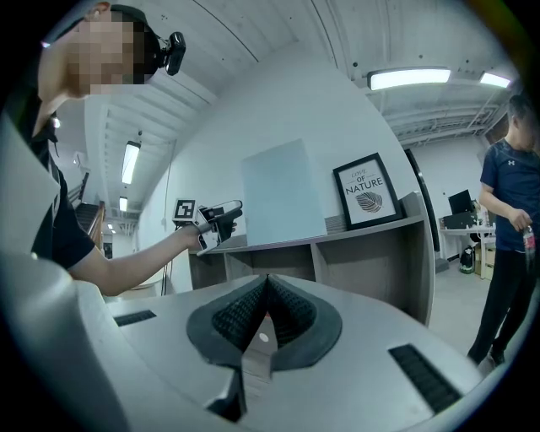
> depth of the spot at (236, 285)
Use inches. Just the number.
3.4
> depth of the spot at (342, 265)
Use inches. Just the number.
13.6
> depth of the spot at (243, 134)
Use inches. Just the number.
26.2
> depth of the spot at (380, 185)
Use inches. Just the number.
11.2
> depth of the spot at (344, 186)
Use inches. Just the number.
13.9
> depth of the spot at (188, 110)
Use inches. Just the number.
45.5
